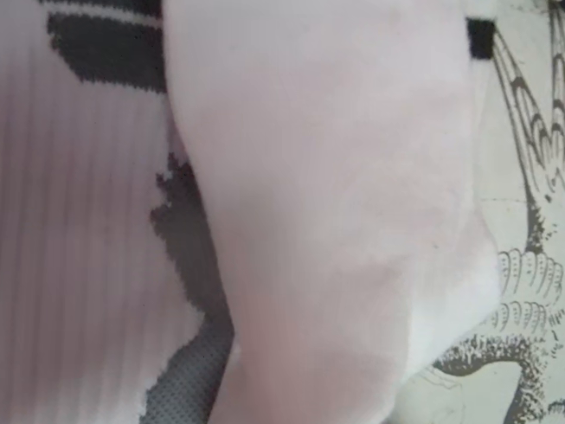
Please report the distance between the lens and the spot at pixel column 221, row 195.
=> 13.3 centimetres
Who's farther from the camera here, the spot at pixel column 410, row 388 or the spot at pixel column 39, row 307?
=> the spot at pixel column 410, row 388
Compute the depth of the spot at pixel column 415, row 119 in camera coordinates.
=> 14.9 centimetres
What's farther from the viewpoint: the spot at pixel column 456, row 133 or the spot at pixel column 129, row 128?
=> the spot at pixel column 456, row 133
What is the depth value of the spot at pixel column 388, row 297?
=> 15.0 centimetres
